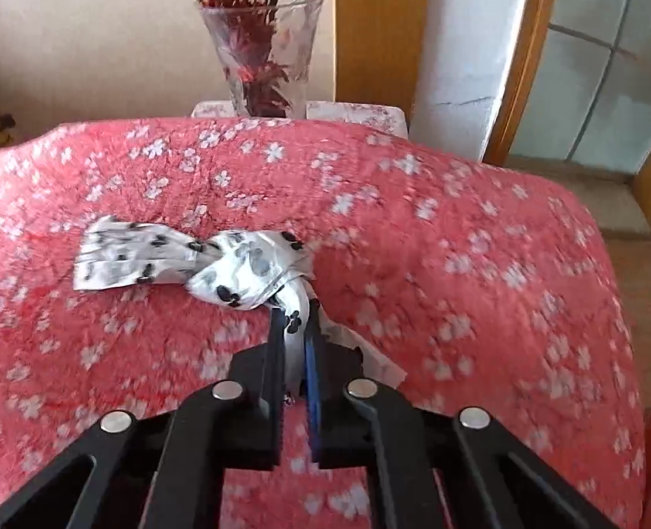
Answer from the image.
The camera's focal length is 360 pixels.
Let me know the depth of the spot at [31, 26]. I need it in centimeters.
49.1

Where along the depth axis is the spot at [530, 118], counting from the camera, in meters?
1.021

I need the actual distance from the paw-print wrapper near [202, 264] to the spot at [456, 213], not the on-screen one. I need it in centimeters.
11.5

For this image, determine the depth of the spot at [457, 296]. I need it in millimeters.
139

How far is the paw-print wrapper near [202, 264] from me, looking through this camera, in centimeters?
13.7

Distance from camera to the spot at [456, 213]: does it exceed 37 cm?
no

